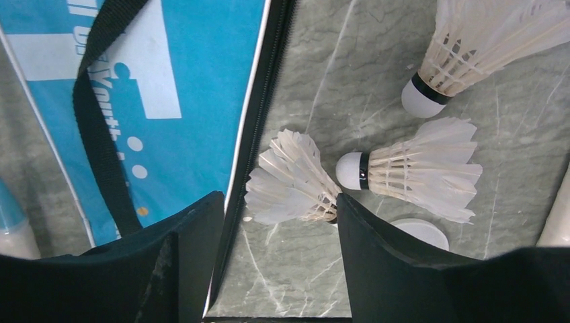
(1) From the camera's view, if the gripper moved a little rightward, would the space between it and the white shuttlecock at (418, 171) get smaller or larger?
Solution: Smaller.
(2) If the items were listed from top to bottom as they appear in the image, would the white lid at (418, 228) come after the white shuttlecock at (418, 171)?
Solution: Yes.
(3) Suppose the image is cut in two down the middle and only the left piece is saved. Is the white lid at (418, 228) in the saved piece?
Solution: No.
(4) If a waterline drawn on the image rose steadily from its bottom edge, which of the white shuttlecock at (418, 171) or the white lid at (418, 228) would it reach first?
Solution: The white lid.
